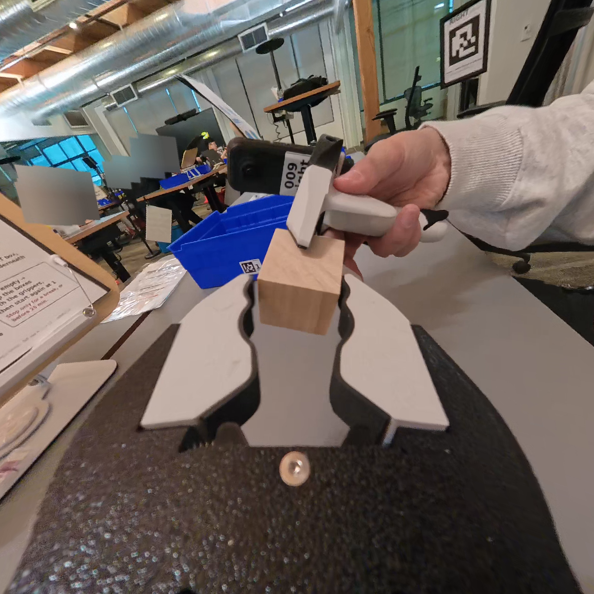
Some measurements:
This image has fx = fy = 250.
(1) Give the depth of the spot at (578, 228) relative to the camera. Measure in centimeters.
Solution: 25.8 centimeters
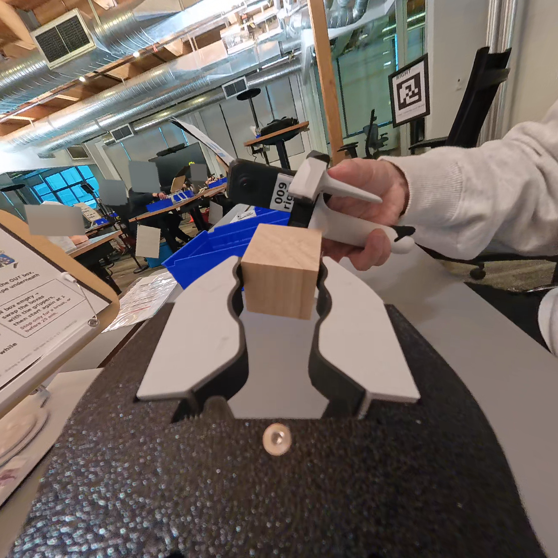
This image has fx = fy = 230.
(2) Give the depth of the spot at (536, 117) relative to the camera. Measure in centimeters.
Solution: 246.6 centimeters
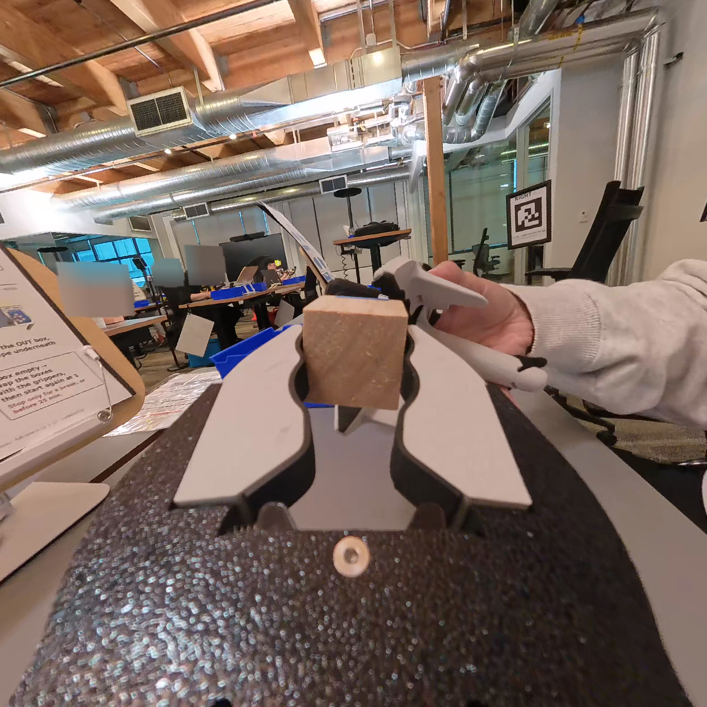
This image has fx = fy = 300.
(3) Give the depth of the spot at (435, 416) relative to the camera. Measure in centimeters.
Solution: 8.0 centimeters
